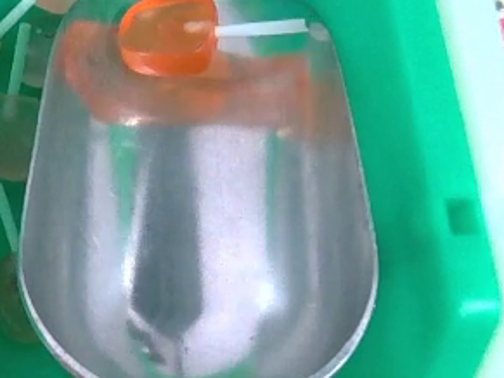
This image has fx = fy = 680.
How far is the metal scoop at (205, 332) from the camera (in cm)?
11.3
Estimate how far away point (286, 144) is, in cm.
13.3
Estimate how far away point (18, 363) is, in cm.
16.6
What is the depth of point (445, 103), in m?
0.120
